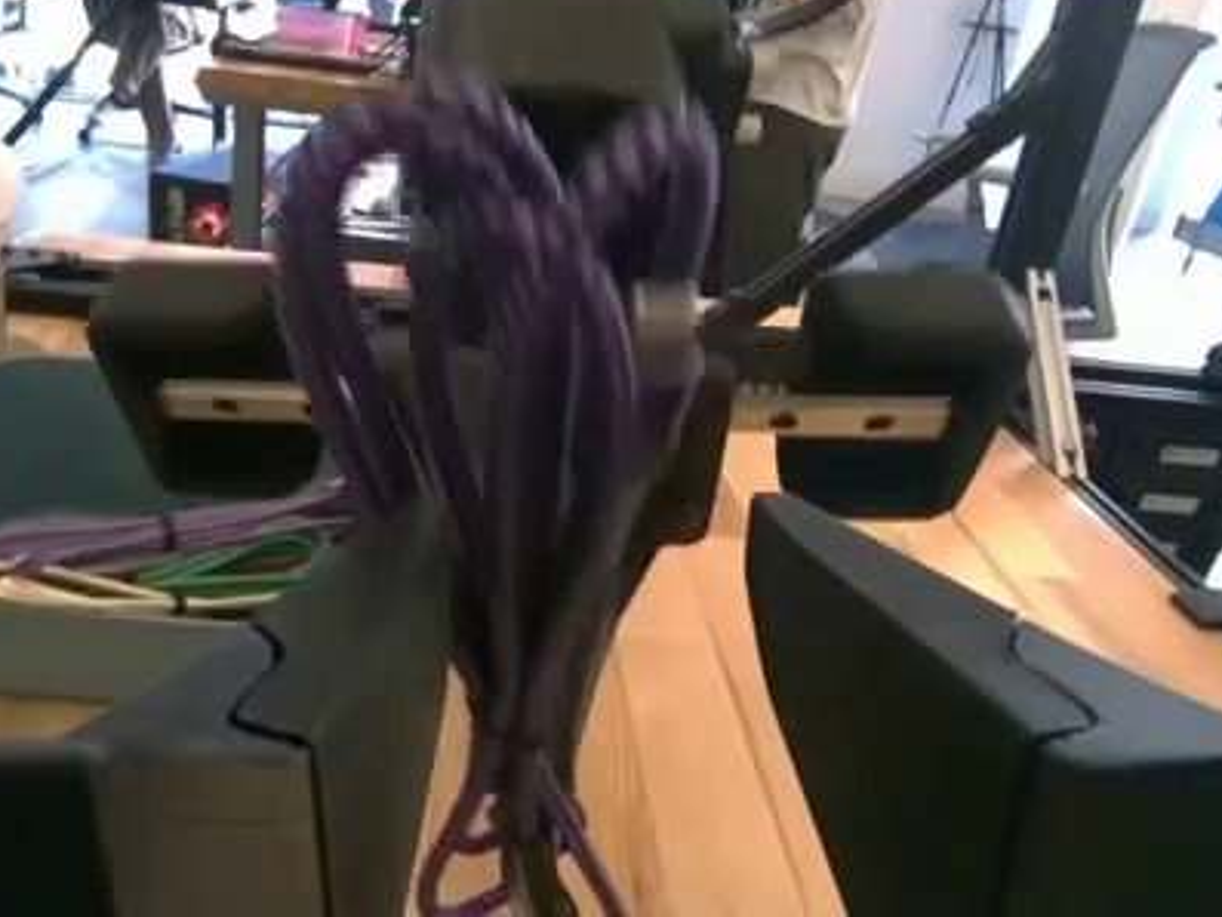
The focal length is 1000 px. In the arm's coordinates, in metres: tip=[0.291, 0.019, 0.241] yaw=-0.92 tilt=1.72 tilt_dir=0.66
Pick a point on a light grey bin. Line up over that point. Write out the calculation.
Light grey bin: at (26, 423)
Spot straight below the gripper: (606, 547)
Gap right in the picture ~ -0.231 m
Gap up in the picture ~ 0.325 m
Picture right, in the arm's axes = (cos(yaw), sin(yaw)) = (cos(-0.92), sin(-0.92)) = (0.606, -0.796)
Picture up, in the arm's axes = (-sin(yaw), cos(yaw)) = (0.796, 0.606)
Move = gap right * picture right + gap up * picture up = -0.231 * (0.606, -0.796) + 0.325 * (0.796, 0.606) = (0.119, 0.381) m
Goal = tip + move = (0.291, 0.019) + (0.119, 0.381) = (0.410, 0.400) m
Length of the move = sqrt(0.119**2 + 0.381**2) = 0.399 m
Lined up before the move (within 0.02 m)? 0.399 >= 0.02, so no
